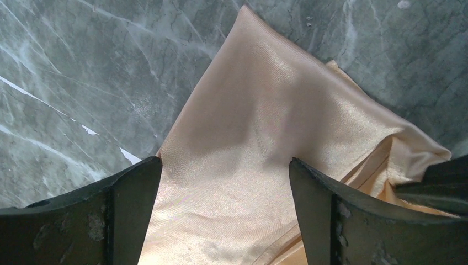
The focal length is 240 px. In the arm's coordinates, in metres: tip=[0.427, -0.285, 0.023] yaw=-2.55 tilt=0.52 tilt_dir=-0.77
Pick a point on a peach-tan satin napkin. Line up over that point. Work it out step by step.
Peach-tan satin napkin: pixel (275, 109)
Where the gripper would land: (225, 157)
Offset right in the image ≈ 0.030 m
Offset up in the image ≈ 0.034 m
Image right, in the arm's axes = (cos(yaw), sin(yaw)) = (cos(-2.55), sin(-2.55)) = (-0.830, -0.558)
Image up, in the arm's axes = (-sin(yaw), cos(yaw)) = (0.558, -0.830)
Move = offset right · image right + offset up · image up = 0.030 · (-0.830, -0.558) + 0.034 · (0.558, -0.830) = (-0.006, -0.045) m
Target = tip + move = (0.427, -0.285) + (-0.006, -0.045) = (0.421, -0.330) m
Length of the move = √((-0.006)² + (-0.045)²) = 0.045 m
Lined up to begin with (within 0.02 m)? 0.045 ≥ 0.02, so no
